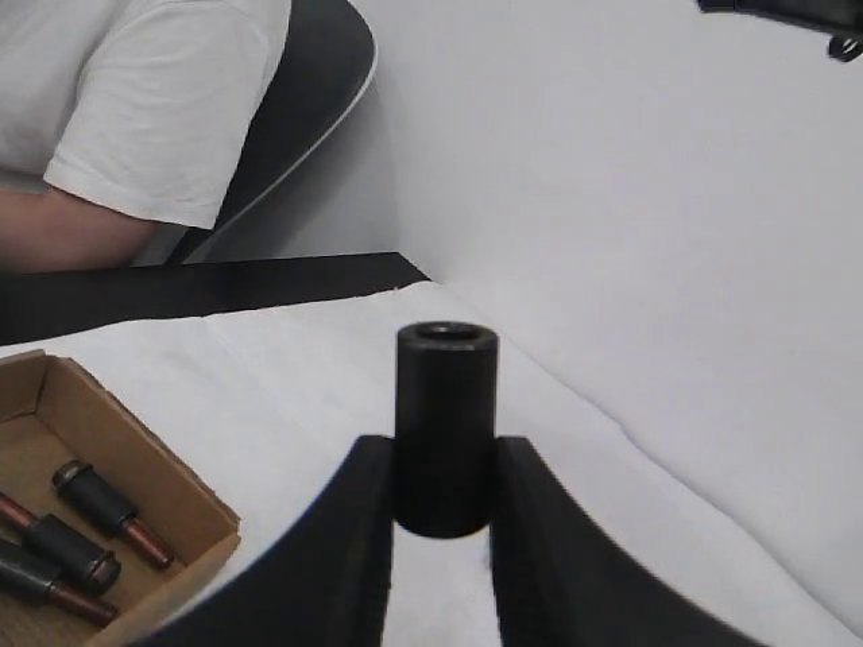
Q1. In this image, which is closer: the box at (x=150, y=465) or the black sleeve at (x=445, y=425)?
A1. The black sleeve, I think.

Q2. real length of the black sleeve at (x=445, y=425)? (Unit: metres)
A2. 0.04 m.

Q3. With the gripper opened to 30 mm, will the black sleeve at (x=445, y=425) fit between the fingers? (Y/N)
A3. Y

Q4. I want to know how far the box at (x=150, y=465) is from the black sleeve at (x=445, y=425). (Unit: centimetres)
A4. It's about 29 cm.

